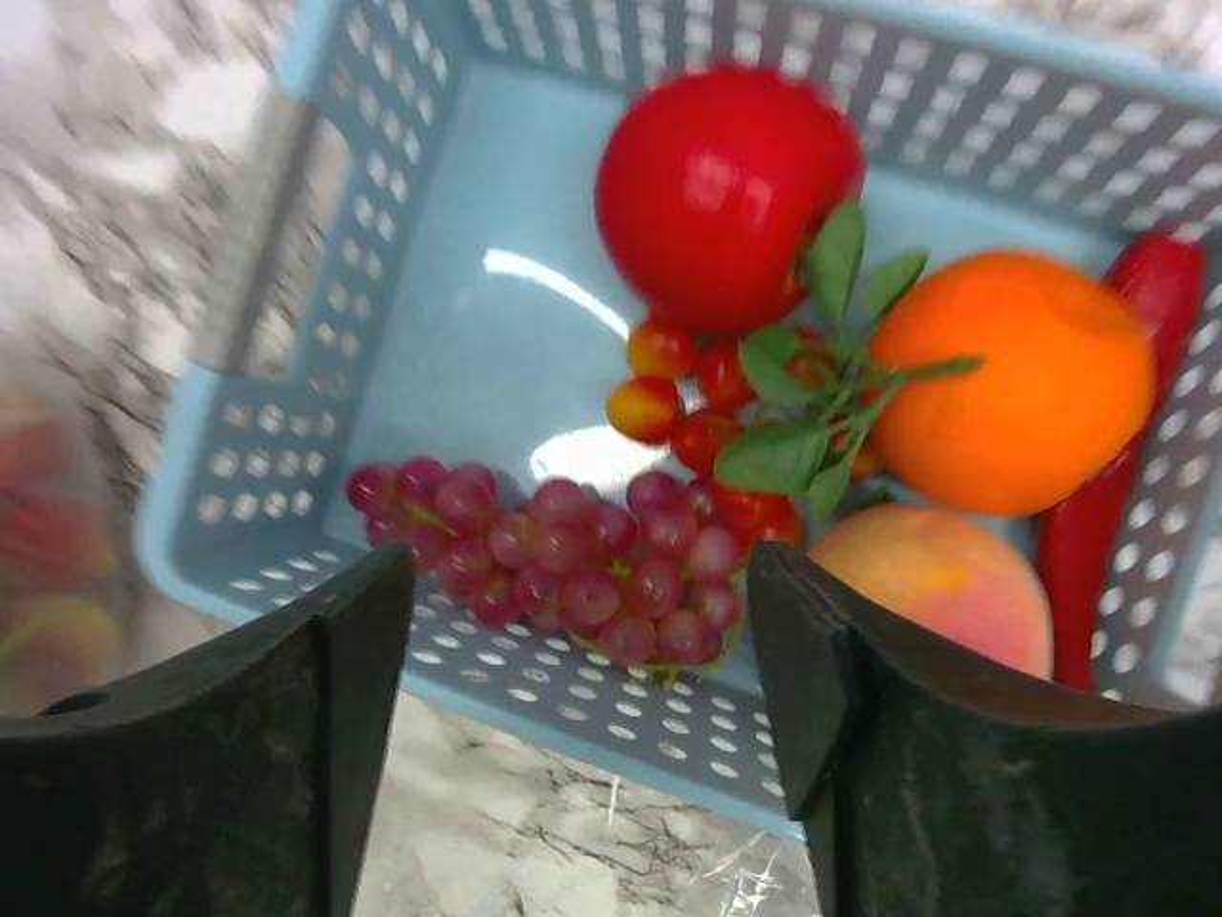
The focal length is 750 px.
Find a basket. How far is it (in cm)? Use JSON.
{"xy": [468, 314], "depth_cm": 28.3}
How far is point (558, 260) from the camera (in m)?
0.279
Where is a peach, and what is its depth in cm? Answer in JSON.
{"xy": [923, 562], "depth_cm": 20.9}
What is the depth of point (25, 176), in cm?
30.5
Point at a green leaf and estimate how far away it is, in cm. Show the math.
Location: (774, 459)
Edge pixels: (720, 456), (821, 456)
Size in the image = 821 - 720 = 101 px
Actual size ≈ 2.8 cm
Depth = focal length · actual size / size in the image = 750 · 2.8 / 101 = 20.8 cm
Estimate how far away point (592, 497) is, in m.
0.277
